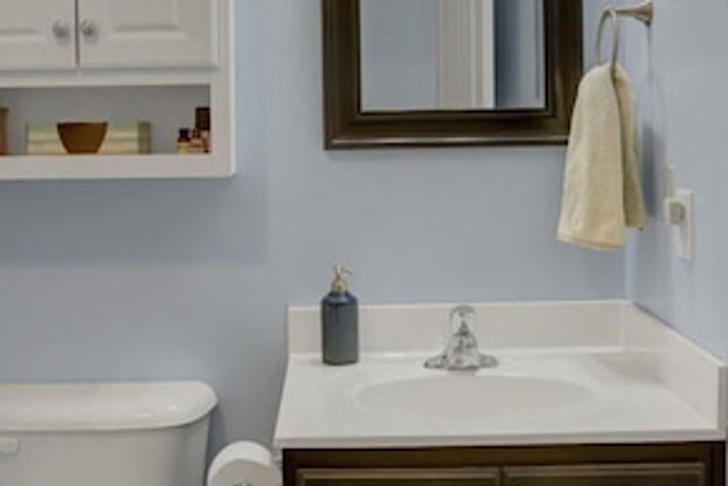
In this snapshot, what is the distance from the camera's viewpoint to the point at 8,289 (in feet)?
6.67

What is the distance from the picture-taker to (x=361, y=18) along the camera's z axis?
6.49 feet

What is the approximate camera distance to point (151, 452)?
1901mm

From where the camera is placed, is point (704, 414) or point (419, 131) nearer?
point (704, 414)

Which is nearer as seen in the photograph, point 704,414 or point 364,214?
point 704,414

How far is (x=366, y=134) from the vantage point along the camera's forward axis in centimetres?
201

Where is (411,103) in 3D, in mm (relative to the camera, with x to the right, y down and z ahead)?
(103, -306, 2003)

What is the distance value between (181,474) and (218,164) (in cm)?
65

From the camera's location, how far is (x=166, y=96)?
1.97m

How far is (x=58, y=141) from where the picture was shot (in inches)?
74.3

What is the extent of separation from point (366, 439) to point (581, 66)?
3.17 ft

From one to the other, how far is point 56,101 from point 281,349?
74 centimetres

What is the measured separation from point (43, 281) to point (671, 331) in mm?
1313

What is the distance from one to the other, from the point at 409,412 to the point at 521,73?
0.76 meters

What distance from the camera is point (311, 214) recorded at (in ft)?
6.72

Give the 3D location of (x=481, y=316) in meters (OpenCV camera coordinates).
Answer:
(0.26, 0.16, 2.07)

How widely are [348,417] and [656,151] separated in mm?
783

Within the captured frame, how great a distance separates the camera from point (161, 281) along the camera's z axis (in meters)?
2.05

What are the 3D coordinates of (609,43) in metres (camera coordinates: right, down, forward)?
(0.54, -0.44, 2.02)

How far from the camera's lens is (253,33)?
2.00 meters
